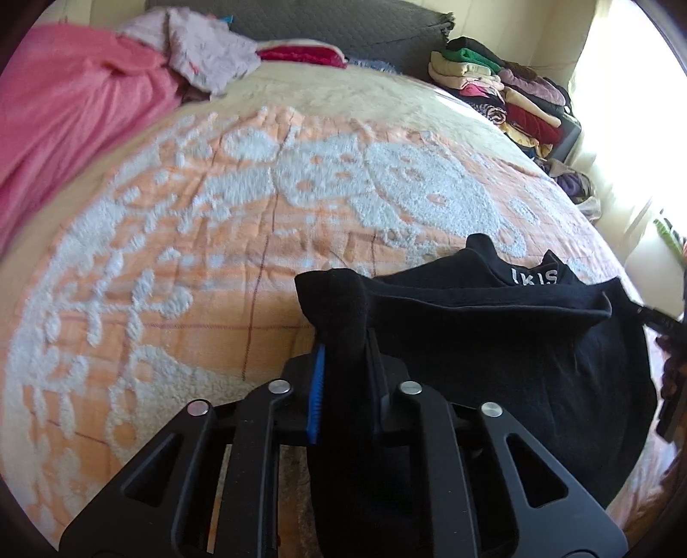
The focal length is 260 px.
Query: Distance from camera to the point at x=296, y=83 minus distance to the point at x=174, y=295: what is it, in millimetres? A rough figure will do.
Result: 462
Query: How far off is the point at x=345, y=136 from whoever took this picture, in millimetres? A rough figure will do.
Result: 345
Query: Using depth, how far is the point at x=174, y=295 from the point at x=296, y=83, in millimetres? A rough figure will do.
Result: 722
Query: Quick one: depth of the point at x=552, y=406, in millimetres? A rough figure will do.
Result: 117
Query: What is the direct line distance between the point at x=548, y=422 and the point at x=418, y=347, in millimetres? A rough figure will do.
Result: 117
